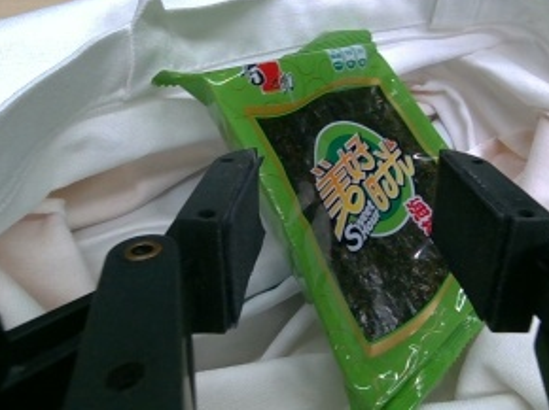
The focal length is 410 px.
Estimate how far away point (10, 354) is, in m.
0.061
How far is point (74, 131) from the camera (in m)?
0.137
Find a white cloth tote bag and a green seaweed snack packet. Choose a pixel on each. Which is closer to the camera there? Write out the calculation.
White cloth tote bag: pixel (69, 150), depth: about 13.8 cm
Green seaweed snack packet: pixel (317, 106), depth: about 16.4 cm
Compare the depths: 13.8 < 16.4
Answer: white cloth tote bag
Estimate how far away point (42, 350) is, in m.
0.064
